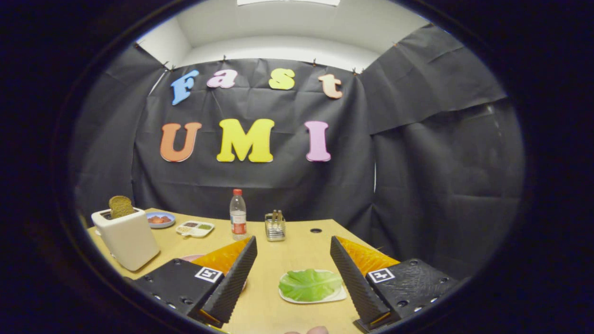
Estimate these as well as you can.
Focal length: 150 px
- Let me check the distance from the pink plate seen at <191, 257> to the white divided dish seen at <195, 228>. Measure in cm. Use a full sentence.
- The distance of the pink plate seen at <191, 257> from the white divided dish seen at <195, 228> is about 29.1 centimetres.
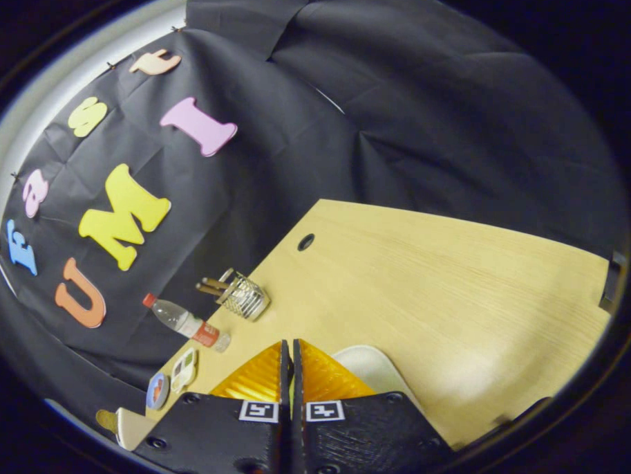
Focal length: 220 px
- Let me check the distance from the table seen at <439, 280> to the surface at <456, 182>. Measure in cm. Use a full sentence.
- The distance of the table seen at <439, 280> from the surface at <456, 182> is about 61.7 centimetres.
